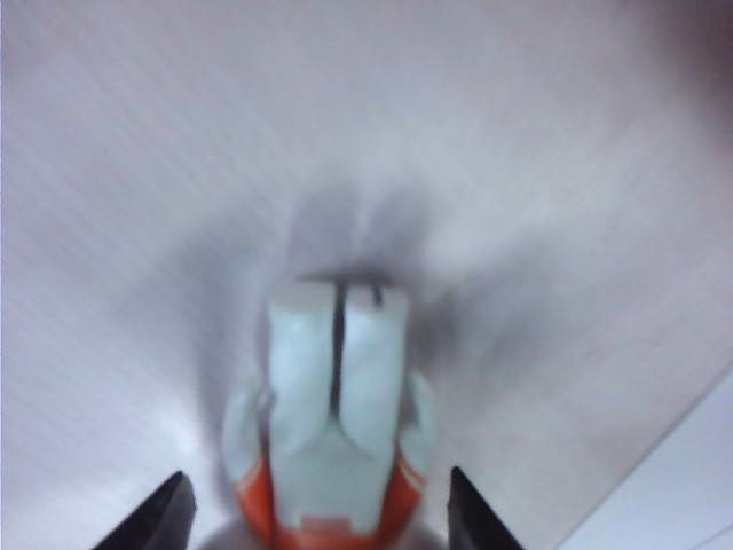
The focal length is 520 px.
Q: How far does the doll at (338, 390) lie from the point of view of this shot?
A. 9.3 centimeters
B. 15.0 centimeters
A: A
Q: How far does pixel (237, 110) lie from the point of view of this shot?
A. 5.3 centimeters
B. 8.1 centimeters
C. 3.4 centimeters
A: B
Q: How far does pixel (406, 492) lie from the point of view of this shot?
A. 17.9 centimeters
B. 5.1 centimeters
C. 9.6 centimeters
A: C
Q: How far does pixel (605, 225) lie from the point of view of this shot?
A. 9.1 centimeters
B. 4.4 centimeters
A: A
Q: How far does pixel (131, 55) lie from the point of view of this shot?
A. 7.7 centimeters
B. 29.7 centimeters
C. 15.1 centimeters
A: A
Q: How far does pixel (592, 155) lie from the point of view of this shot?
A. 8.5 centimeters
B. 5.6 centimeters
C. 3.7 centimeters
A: A
